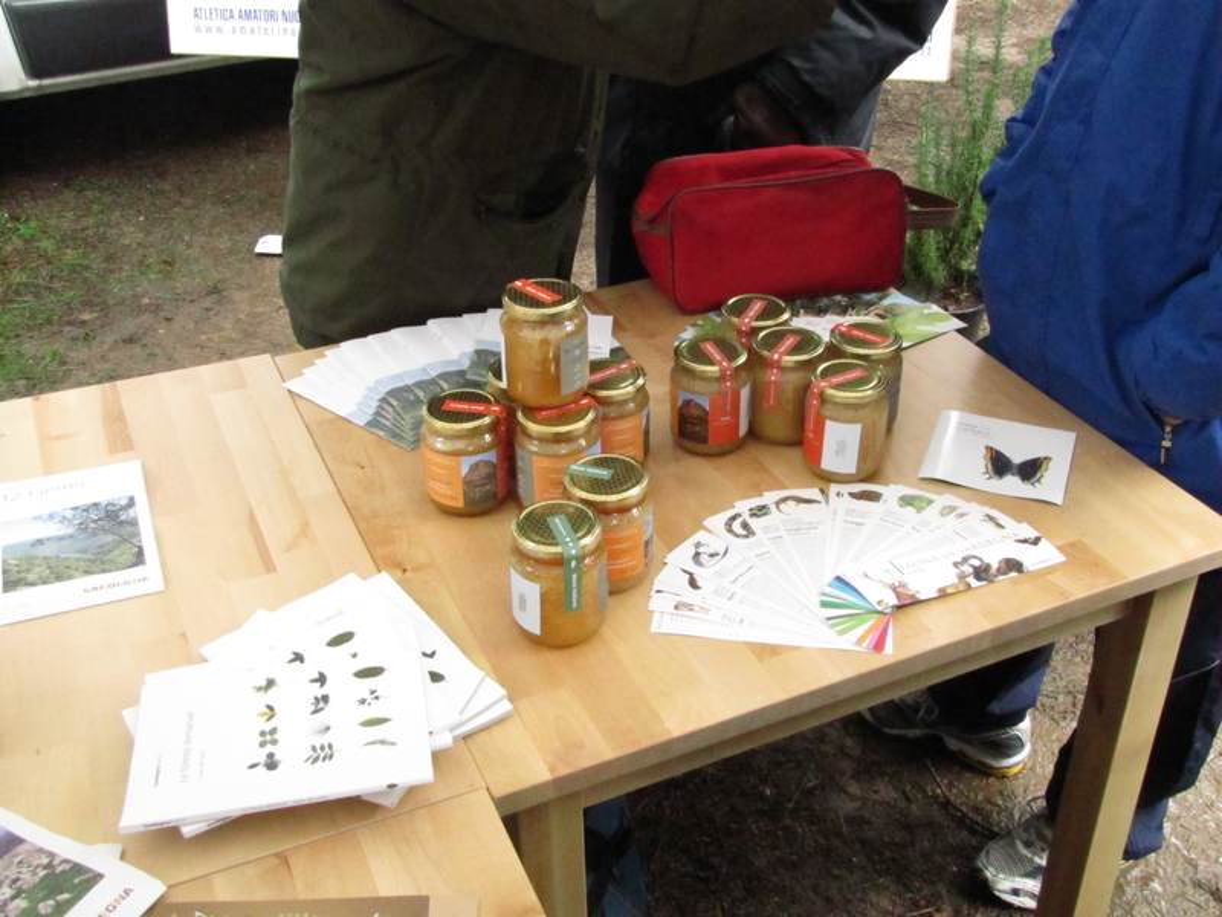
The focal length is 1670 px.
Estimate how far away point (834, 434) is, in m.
1.573
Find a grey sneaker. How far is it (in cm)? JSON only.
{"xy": [953, 738], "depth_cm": 212.7}
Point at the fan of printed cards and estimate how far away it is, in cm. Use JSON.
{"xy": [836, 566], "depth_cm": 150.5}
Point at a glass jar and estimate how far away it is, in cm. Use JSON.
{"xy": [558, 573], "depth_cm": 136.9}
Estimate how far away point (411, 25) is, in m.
1.680
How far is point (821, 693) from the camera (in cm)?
139.0
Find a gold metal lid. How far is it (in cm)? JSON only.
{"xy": [546, 532], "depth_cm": 136.9}
